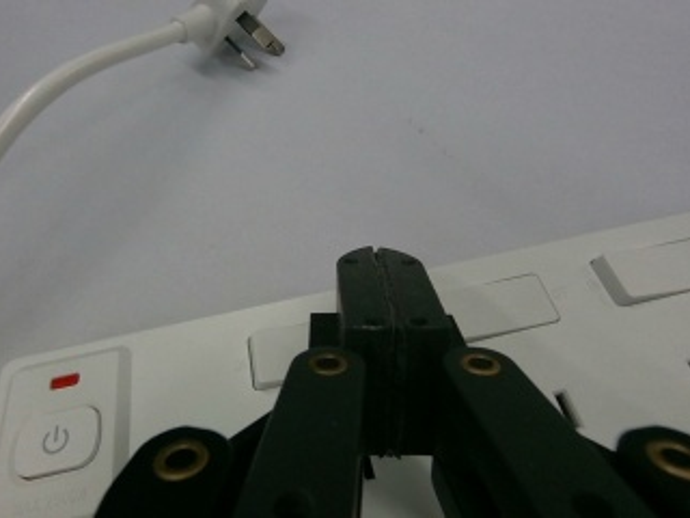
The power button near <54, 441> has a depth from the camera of 0.10m.
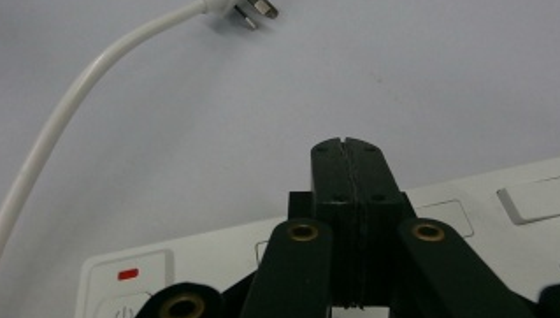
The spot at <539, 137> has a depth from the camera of 0.17m.
